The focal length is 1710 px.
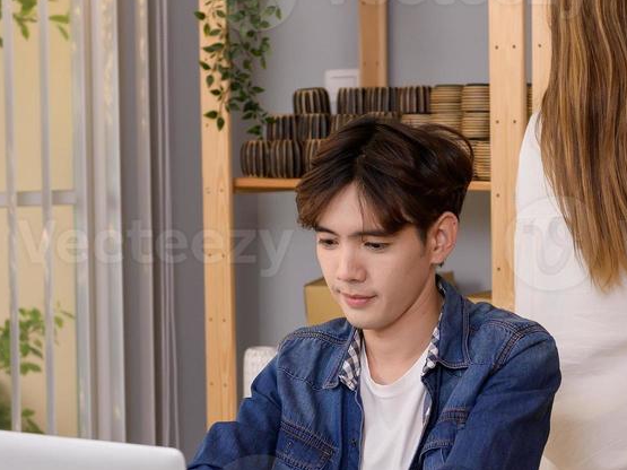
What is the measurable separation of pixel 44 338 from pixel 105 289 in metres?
0.21

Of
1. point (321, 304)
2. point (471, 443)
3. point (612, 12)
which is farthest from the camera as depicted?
point (321, 304)

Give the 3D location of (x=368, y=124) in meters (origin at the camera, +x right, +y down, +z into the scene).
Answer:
(0.07, -0.14, 2.20)

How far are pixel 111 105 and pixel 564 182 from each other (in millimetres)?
1588

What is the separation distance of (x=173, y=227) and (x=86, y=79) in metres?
0.48

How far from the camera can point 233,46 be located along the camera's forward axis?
3776 millimetres

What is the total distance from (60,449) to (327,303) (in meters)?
2.08

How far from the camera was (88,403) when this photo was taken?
13.1 ft

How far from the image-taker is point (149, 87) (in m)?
4.14

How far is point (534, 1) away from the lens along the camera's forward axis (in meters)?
3.32

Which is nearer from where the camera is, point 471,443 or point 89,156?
point 471,443

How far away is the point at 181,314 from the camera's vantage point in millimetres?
4265

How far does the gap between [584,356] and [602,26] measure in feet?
1.72

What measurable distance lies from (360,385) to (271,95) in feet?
7.42

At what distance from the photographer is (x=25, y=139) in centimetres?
386

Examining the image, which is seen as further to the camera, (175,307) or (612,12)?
(175,307)

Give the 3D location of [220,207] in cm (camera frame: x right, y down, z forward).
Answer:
(-21, -6, 386)

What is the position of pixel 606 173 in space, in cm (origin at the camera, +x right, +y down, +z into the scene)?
(45, -10, 266)

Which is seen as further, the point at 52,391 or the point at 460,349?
the point at 52,391

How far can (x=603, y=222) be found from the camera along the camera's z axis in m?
2.65

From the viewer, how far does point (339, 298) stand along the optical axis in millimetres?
2153

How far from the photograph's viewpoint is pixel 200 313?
170 inches

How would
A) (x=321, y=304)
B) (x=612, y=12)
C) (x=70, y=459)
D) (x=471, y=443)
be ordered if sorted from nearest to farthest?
1. (x=70, y=459)
2. (x=471, y=443)
3. (x=612, y=12)
4. (x=321, y=304)
